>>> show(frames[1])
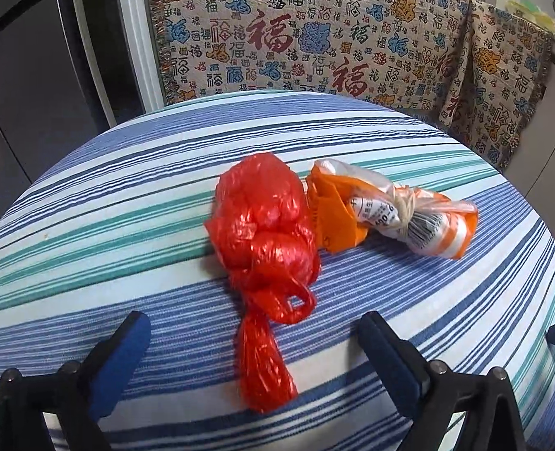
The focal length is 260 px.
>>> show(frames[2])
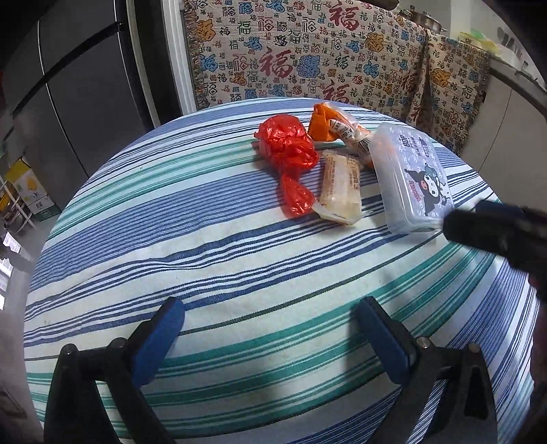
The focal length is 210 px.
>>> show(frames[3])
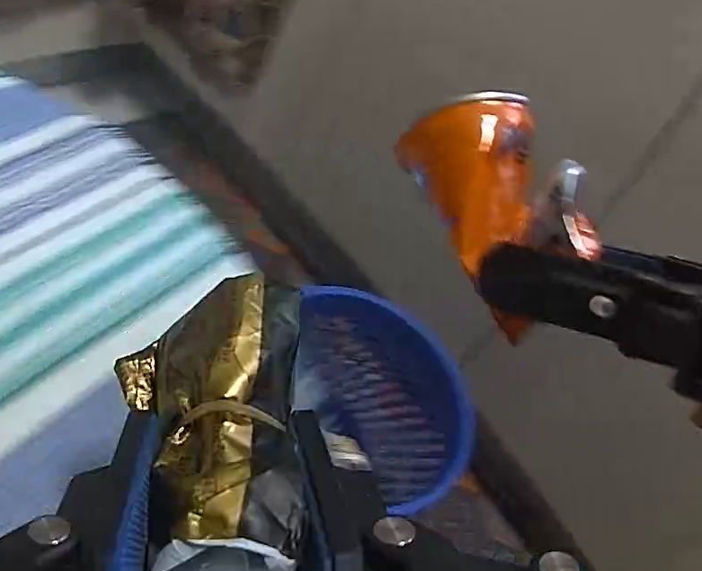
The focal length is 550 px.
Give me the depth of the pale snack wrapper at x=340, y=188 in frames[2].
138mm

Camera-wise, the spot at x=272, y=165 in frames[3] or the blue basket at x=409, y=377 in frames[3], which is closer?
The blue basket at x=409, y=377 in frames[3]

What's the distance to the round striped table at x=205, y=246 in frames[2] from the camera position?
138mm

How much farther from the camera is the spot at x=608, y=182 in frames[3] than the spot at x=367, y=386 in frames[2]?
485mm

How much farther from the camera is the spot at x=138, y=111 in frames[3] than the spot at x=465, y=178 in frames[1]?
830mm

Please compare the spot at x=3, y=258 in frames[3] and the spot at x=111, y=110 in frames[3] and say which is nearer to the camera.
The spot at x=3, y=258 in frames[3]

